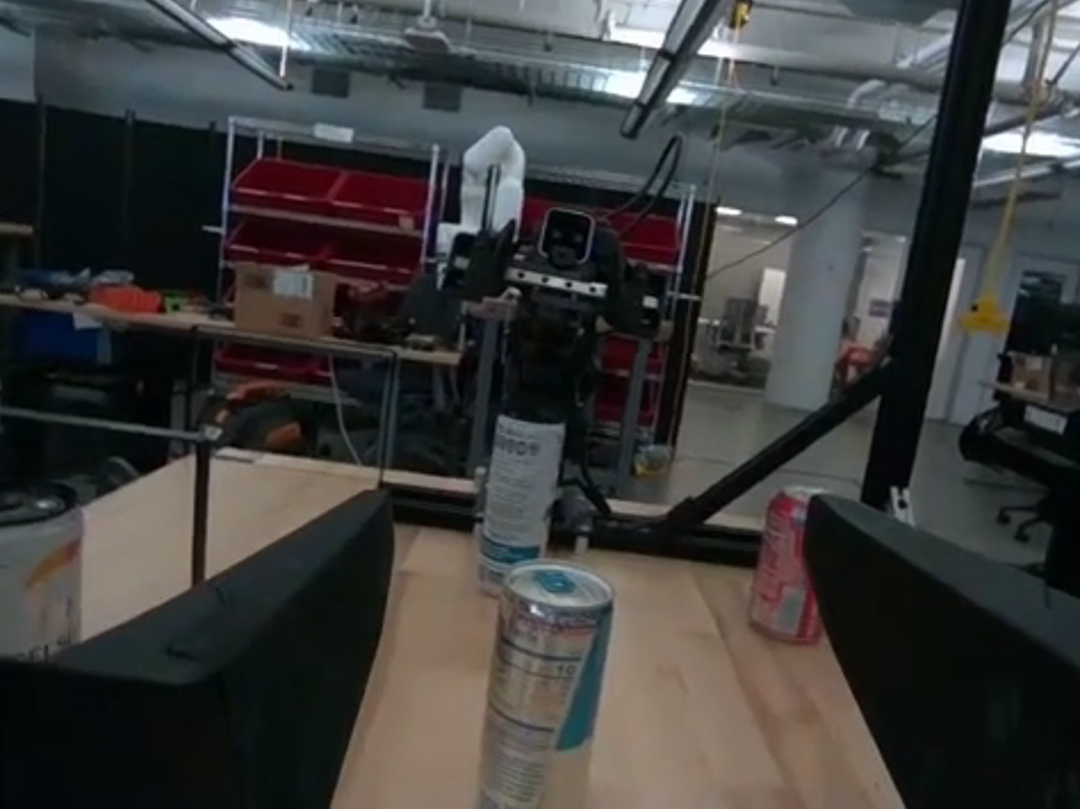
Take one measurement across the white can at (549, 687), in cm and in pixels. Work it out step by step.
Real span ≈ 5.2 cm
Endpoints: (487, 680), (600, 694)
Span in pixels = sqrt((600 - 487)^2 + (694 - 680)^2) = 114 px
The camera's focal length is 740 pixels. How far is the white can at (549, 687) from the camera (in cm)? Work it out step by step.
Depth = focal length * real span / span in pixels = 740 * 5.2 / 114 = 33.8 cm
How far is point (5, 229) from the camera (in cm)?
349.5
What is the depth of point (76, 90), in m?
4.633
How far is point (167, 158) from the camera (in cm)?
362.0
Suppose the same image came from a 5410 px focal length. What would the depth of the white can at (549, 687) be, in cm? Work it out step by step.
Depth = focal length * real span / span in pixels = 5410 * 5.2 / 114 = 246.8 cm
